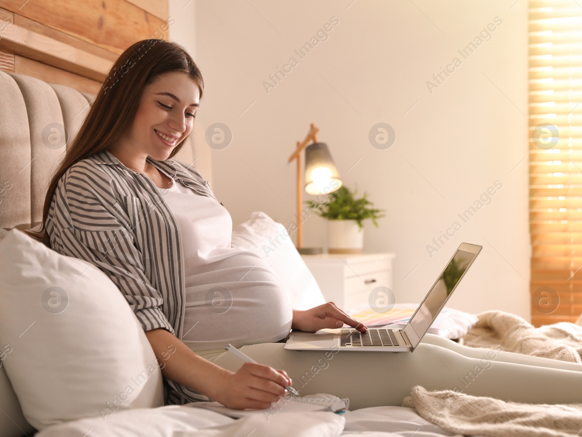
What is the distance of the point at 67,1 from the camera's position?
156 centimetres

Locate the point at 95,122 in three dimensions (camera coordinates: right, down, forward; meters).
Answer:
(-0.41, -0.20, 1.07)

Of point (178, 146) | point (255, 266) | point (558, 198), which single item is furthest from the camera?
point (558, 198)

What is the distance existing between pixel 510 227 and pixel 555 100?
649 millimetres

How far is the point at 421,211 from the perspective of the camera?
2640 millimetres

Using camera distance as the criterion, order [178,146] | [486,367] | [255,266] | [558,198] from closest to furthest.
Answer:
[486,367] → [255,266] → [178,146] → [558,198]

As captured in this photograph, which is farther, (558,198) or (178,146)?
(558,198)

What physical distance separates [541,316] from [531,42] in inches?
53.1

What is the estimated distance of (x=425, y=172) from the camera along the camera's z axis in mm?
2632

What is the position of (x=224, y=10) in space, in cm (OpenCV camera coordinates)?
(-37, -116, 285)

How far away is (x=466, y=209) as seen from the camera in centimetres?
257

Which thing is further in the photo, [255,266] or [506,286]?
[506,286]

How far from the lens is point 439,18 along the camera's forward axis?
261 centimetres

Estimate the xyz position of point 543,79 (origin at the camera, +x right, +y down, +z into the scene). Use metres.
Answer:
(1.26, -0.69, 2.52)

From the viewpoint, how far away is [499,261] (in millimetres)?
2530

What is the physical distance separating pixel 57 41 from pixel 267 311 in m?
1.04

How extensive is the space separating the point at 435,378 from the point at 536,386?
0.52 ft

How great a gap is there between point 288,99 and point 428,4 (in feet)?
2.86

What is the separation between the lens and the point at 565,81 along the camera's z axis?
2.47 m

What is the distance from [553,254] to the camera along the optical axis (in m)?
2.45

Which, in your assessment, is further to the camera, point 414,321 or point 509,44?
point 509,44

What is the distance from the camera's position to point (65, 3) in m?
1.55

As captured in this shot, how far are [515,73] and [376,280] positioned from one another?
4.11 feet
